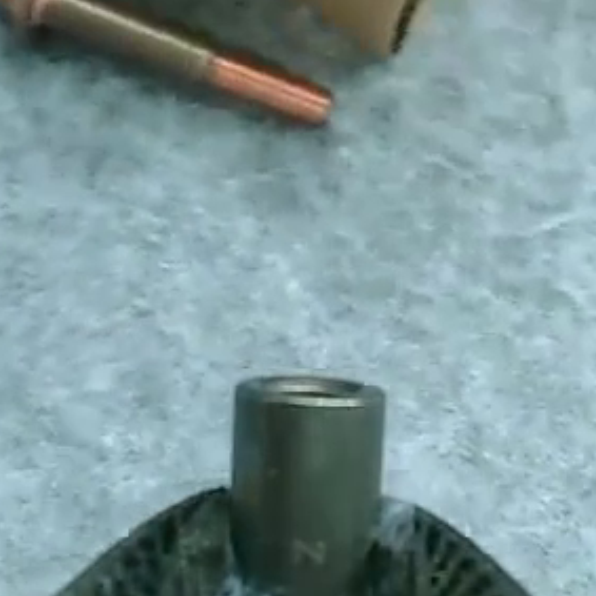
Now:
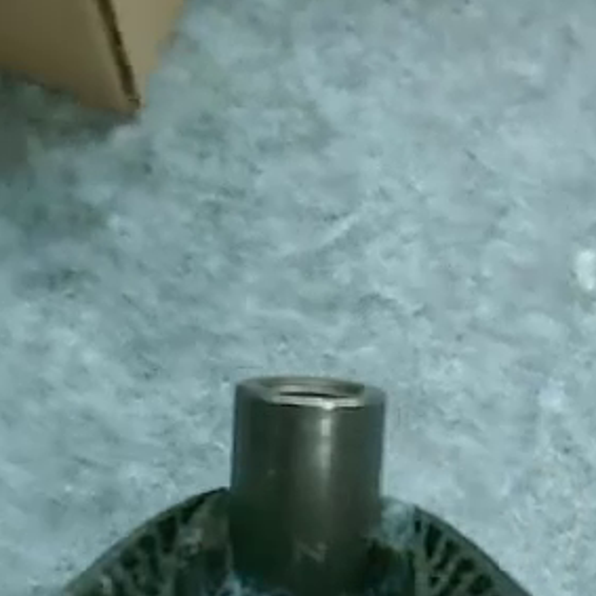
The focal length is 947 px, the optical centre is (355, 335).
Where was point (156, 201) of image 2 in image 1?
[386, 150]
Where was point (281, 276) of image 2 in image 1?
[482, 254]
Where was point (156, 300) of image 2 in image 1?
[364, 246]
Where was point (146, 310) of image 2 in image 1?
[355, 254]
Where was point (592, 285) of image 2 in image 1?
out of view
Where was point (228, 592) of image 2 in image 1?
moved
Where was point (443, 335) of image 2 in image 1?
out of view
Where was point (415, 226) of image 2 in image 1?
out of view
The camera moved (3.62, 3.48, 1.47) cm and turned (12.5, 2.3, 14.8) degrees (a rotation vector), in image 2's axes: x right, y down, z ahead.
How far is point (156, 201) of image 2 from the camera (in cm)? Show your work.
Match in image 1: (386, 150)
Lens distortion: small
With the camera's turn undone = (386, 150) rotated by (-12.5, -2.3, -14.8) degrees = (327, 360)
Shift in x = 327 - 156 = 171 px
Pixels from centre = 327 - 355 = -28 px
Depth = (focal length * move right - pixels from centre * move ahead) / shift = (947 * 3.62 - (-28) * 1.47) / 171 = (3428.14 - (-41.16)) / 171 = 3469.3 / 171 = 20.3 cm
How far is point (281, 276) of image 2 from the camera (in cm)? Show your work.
Match in image 1: (482, 254)
Lens distortion: small
With the camera's turn undone = (482, 254) rotated by (-12.5, -2.3, -14.8) degrees = (446, 434)
Shift in x = 446 - 281 = 165 px
Pixels from centre = 446 - 355 = 91 px
Depth = (focal length * move right - pixels from centre * move ahead) / shift = (947 * 3.62 - 91 * 1.47) / 165 = (3428.14 - 133.77) / 165 = 3294.37 / 165 = 20.0 cm
